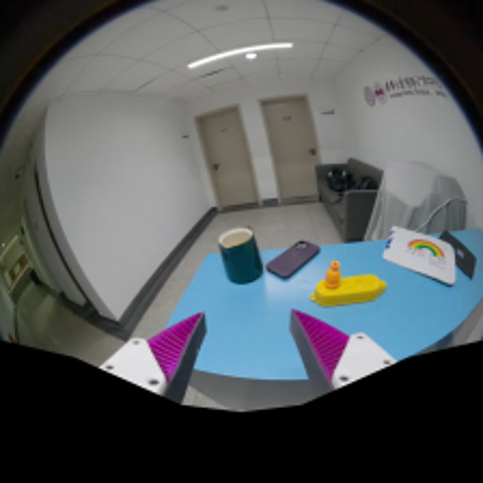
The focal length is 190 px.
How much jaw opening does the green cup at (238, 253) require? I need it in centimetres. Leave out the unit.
8.9
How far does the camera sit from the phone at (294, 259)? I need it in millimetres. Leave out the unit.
501
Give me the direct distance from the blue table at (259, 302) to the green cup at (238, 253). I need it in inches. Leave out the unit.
4.9
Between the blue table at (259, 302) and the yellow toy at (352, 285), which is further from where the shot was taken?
blue table
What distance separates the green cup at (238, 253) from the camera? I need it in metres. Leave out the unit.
0.436
